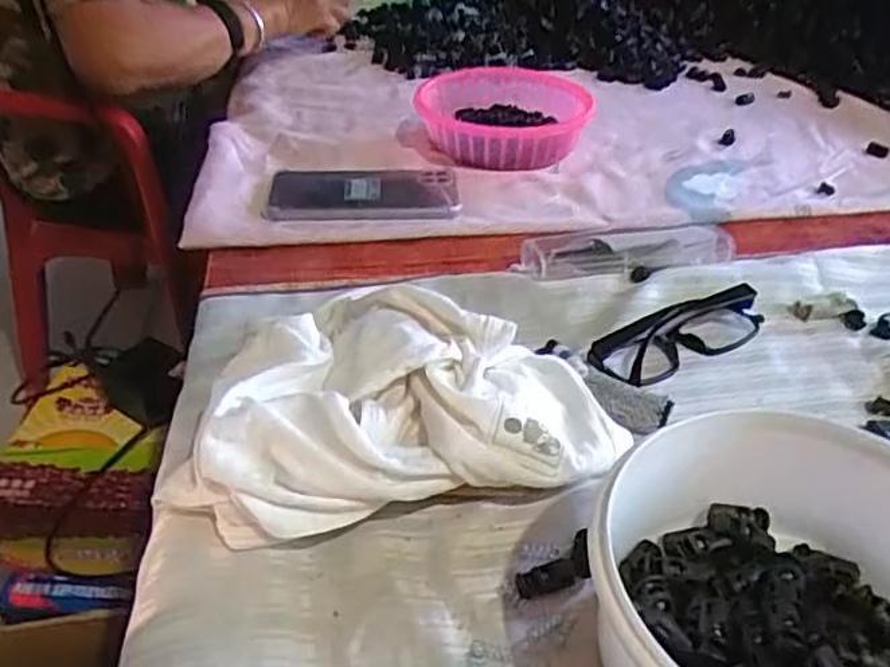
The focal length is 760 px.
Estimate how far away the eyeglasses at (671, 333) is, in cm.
49.1
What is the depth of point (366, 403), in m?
0.395
